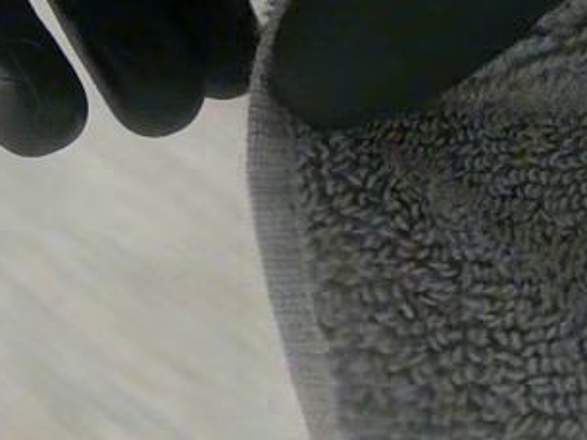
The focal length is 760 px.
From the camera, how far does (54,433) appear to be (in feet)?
1.667

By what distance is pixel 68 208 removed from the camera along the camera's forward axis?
523 millimetres

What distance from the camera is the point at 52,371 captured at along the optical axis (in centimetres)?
51.1

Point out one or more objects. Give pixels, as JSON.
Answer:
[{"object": "grey terry towel", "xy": [582, 329]}]

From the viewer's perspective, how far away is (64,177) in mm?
525

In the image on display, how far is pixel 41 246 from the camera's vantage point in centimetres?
51.7

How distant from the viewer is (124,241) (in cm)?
52.8

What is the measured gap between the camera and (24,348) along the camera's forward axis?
20.05 inches

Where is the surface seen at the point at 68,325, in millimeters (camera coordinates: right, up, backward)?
(-154, -72, -516)

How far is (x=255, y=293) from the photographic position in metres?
0.542

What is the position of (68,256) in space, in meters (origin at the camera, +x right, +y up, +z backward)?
(-0.157, -0.025, -0.520)
